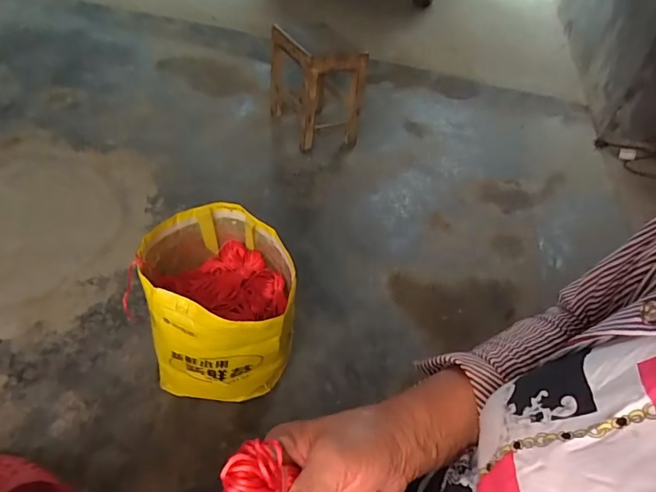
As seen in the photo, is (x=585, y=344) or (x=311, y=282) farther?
(x=311, y=282)

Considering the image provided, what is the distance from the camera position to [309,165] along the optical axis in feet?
4.377

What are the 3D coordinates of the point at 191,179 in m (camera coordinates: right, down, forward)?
(-0.353, -0.172, 1.170)

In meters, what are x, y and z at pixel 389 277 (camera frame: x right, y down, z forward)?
(0.142, 0.073, 1.043)

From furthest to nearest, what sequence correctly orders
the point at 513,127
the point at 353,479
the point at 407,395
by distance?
1. the point at 513,127
2. the point at 407,395
3. the point at 353,479

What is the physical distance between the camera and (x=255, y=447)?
25.8cm

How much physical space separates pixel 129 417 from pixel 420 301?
61.3 cm

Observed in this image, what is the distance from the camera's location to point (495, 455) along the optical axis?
259 millimetres

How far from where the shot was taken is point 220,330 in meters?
0.626

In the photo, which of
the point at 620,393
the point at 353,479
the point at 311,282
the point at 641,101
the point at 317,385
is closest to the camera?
the point at 620,393

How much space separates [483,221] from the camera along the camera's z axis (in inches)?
47.00

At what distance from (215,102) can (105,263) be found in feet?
2.362

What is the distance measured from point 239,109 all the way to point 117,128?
38.3cm

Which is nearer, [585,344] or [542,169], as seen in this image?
[585,344]

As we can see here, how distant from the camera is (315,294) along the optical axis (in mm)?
979

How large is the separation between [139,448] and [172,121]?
982mm

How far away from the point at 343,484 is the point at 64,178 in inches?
44.71

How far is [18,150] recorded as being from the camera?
4.227ft

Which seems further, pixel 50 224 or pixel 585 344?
pixel 50 224

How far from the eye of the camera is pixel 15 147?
1290mm

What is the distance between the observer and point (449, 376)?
34.0 centimetres

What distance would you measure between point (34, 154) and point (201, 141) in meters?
0.477

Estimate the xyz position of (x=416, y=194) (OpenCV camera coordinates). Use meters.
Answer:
(0.251, -0.148, 1.279)
